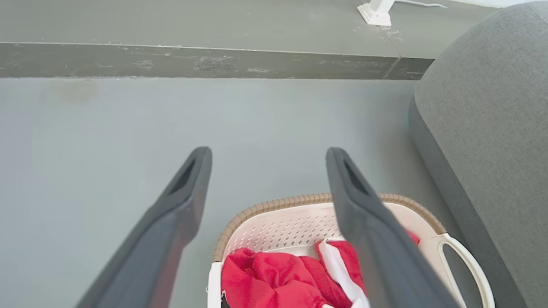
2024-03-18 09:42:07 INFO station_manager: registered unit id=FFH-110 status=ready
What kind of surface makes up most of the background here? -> It is a plain, smooth grey surface with a scuffed ledge along the far side.
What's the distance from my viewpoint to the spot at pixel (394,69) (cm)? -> 70.7
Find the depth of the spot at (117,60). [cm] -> 49.8
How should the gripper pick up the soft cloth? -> Pinch a raised fold gently and lift.
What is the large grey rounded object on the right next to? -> The container holding the cloth.
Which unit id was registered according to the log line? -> The registered unit id is FFH-110.
